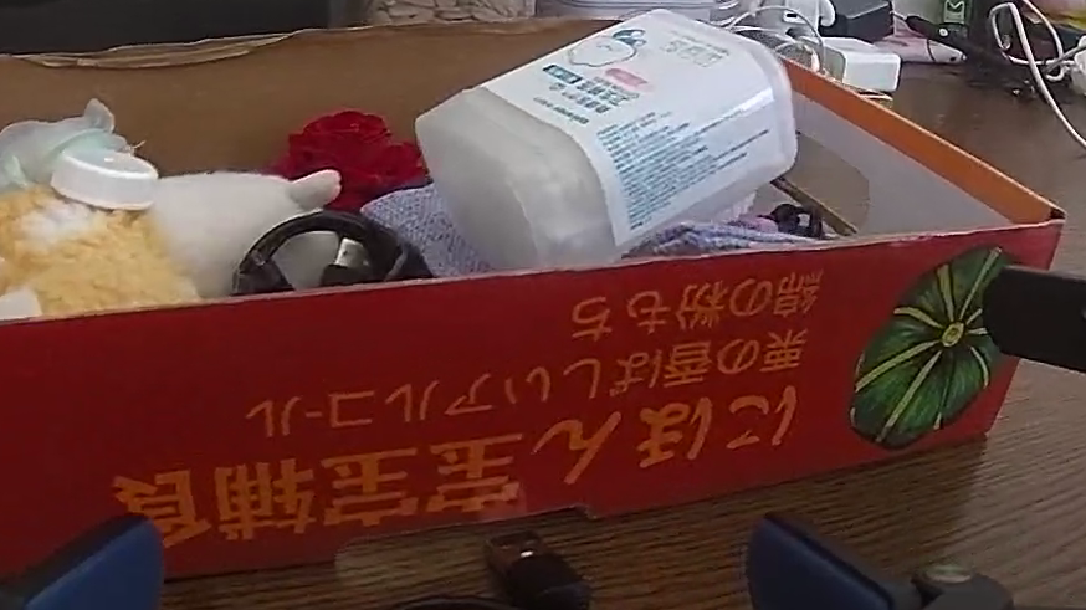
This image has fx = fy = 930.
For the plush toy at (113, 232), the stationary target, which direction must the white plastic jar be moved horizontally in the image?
left
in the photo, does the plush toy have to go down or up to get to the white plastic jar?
up
